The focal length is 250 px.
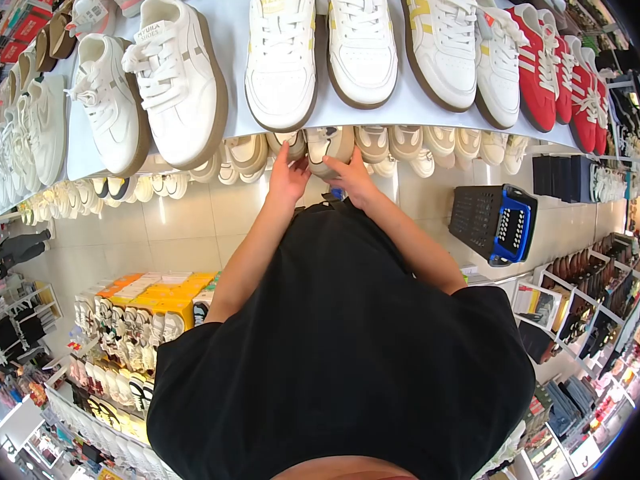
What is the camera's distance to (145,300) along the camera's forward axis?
1.147 m

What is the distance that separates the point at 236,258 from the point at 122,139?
298 millimetres

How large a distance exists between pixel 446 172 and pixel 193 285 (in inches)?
70.02

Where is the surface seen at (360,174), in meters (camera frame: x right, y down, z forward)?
(0.083, -0.131, 0.484)

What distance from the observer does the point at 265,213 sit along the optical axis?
1.567 feet

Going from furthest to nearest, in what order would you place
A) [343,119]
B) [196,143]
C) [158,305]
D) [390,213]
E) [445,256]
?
[158,305] → [390,213] → [445,256] → [343,119] → [196,143]

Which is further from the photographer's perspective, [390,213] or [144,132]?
[390,213]

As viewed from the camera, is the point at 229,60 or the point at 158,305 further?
the point at 158,305

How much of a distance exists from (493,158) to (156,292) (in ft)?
5.691

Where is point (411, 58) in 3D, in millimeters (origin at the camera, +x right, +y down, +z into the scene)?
(125, -230, 240)

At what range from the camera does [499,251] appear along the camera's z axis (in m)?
0.911

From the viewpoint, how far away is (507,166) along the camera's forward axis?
1.864ft

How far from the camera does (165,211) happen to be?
4.796ft

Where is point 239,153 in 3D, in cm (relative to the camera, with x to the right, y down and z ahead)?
(-18.3, -19.7, 52.3)

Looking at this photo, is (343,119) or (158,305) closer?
(343,119)

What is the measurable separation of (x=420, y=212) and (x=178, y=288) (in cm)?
157.8

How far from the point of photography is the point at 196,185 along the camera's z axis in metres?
1.402

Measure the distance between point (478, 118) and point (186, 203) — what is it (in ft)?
5.260

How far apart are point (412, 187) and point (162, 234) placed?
1728mm

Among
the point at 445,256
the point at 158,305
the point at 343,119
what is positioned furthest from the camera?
the point at 158,305

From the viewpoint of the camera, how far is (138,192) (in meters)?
0.866

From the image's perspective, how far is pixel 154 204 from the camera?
57.38 inches

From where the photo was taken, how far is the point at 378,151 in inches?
21.16
